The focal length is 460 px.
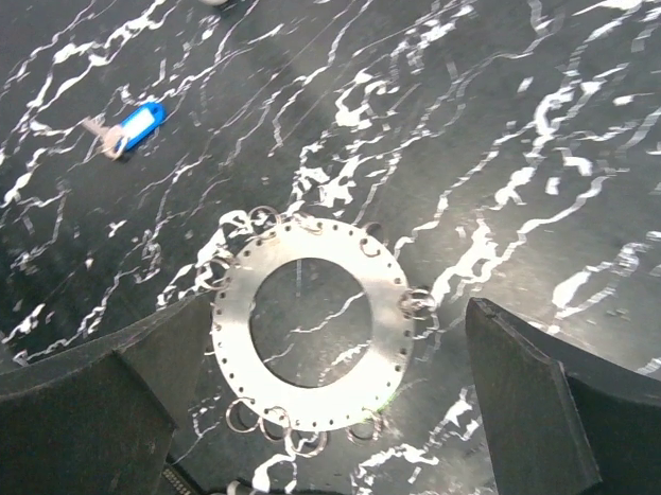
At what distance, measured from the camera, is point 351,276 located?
0.306 m

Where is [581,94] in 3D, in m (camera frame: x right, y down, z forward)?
(0.158, -0.096, 0.279)

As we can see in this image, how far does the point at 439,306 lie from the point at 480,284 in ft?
0.094

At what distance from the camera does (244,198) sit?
0.333 m

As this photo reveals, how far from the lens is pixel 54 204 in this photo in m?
0.378

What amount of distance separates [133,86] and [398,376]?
300 mm

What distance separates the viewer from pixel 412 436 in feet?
0.927

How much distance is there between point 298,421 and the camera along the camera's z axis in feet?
0.983

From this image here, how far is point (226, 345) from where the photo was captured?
32.1 cm

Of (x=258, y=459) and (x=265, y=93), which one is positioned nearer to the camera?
(x=258, y=459)

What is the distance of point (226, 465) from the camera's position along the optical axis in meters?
0.313

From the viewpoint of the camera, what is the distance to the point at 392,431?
0.940 feet

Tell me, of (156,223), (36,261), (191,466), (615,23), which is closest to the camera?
(615,23)

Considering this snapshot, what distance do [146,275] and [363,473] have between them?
0.680ft

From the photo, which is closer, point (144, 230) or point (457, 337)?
point (457, 337)

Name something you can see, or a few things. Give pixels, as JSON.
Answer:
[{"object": "keyring", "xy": [235, 343]}]

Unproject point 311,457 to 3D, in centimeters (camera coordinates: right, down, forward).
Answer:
(-1.2, 13.7, 29.8)

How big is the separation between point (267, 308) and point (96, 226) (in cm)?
15.7
